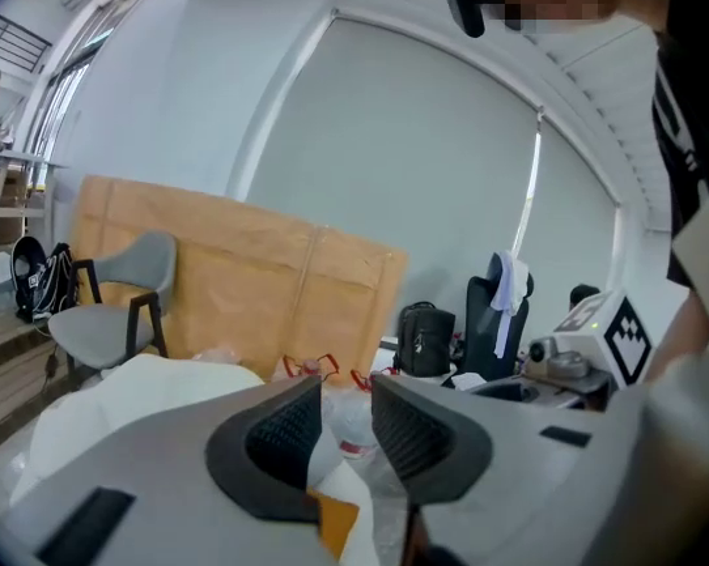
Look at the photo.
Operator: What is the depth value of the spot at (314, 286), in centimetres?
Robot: 81.7 centimetres
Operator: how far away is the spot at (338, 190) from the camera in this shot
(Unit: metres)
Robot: 0.963 metres
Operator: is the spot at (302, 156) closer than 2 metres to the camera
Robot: Yep
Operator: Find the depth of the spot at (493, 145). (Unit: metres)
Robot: 1.013 metres
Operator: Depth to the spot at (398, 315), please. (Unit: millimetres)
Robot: 1163 millimetres
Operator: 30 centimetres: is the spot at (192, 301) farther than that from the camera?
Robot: Yep
